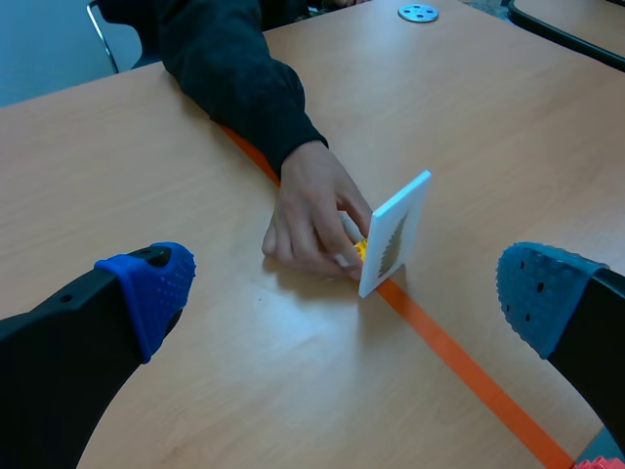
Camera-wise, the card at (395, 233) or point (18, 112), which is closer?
card at (395, 233)
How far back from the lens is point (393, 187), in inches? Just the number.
16.6
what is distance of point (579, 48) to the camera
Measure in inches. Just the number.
25.5
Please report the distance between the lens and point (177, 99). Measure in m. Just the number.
0.510
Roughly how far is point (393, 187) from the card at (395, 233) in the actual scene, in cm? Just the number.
14.0
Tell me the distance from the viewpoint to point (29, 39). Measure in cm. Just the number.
73.5
